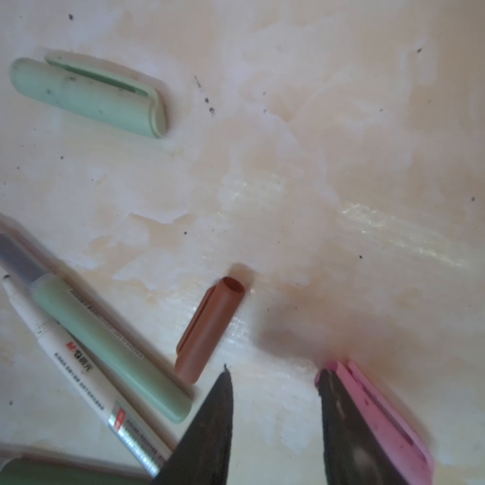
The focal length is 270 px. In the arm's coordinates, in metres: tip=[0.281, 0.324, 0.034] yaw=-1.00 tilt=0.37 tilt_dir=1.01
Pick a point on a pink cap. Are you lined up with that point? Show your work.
Pink cap: at (383, 411)
Spot straight below the gripper: (280, 353)
Gap right in the image ≈ 0.041 m
Gap up in the image ≈ -0.017 m
Image right, in the arm's axes = (cos(yaw), sin(yaw)) = (cos(-1.00), sin(-1.00)) = (0.540, -0.841)
Image up, in the arm's axes = (-sin(yaw), cos(yaw)) = (0.841, 0.540)
Move = gap right * image right + gap up * image up = 0.041 * (0.540, -0.841) + (-0.017) * (0.841, 0.540) = (0.008, -0.044) m
Goal = tip + move = (0.281, 0.324) + (0.008, -0.044) = (0.289, 0.280) m
Distance to move = sqrt(0.008^2 + (-0.044)^2) = 0.045 m
Lined up (within 0.02 m)? 0.045 >= 0.02, so no
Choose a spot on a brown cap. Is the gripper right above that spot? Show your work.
Brown cap: at (209, 332)
Spot straight below the gripper: (280, 353)
Gap right in the image ≈ -0.027 m
Gap up in the image ≈ 0.011 m
Image right, in the arm's axes = (cos(yaw), sin(yaw)) = (cos(-1.00), sin(-1.00)) = (0.540, -0.841)
Image up, in the arm's axes = (-sin(yaw), cos(yaw)) = (0.841, 0.540)
Move = gap right * image right + gap up * image up = -0.027 * (0.540, -0.841) + 0.011 * (0.841, 0.540) = (-0.005, 0.029) m
Goal = tip + move = (0.281, 0.324) + (-0.005, 0.029) = (0.276, 0.353) m
Distance to move = sqrt((-0.005)^2 + 0.029^2) = 0.029 m
Lined up (within 0.02 m)? 0.029 >= 0.02, so no
